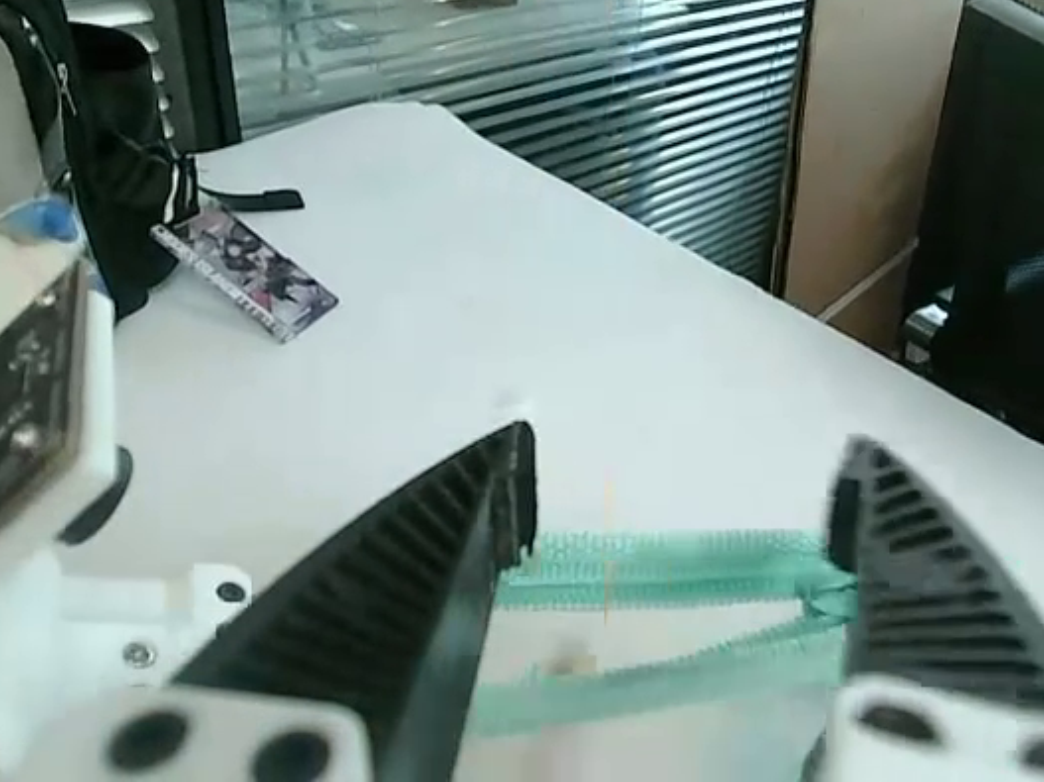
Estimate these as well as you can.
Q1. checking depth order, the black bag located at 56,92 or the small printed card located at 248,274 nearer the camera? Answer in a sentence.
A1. The nearer to the camera, of the black bag located at 56,92 and the small printed card located at 248,274, is the black bag.

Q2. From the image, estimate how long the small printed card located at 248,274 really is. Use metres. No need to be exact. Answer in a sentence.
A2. At its longest, the small printed card located at 248,274 measures roughly 0.10 m.

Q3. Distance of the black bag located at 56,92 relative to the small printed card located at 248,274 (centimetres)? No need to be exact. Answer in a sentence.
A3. The distance separating the small printed card located at 248,274 and the black bag located at 56,92 is roughly 14 cm.

